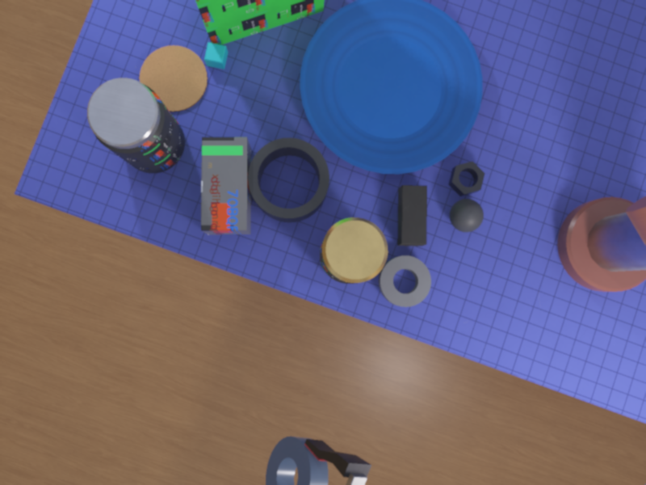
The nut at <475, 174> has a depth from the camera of 79.3cm.
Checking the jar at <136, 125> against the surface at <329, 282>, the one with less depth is the jar at <136, 125>.
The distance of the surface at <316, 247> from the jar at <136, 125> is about 27.1cm.
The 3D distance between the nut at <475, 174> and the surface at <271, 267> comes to 29.0cm.
